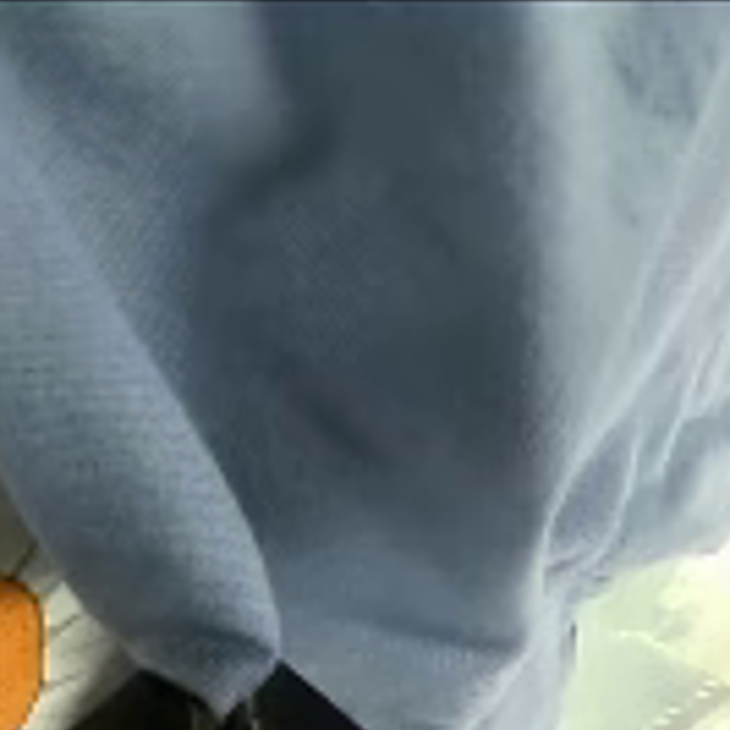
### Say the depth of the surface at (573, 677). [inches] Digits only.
13.9

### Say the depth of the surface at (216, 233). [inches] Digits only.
6.1

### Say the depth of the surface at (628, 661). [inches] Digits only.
15.3

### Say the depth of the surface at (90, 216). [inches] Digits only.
5.4

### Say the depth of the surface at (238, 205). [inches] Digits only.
6.1

